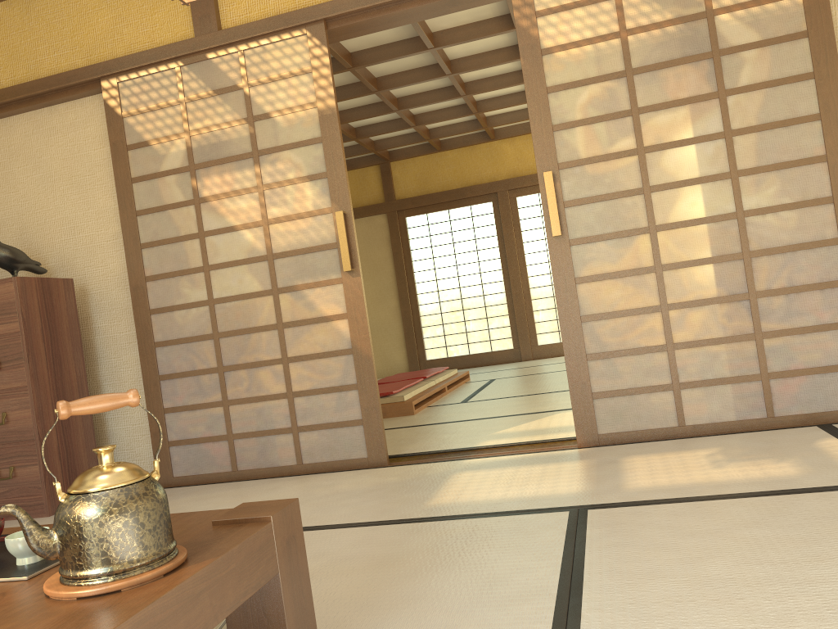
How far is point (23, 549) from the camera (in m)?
1.31
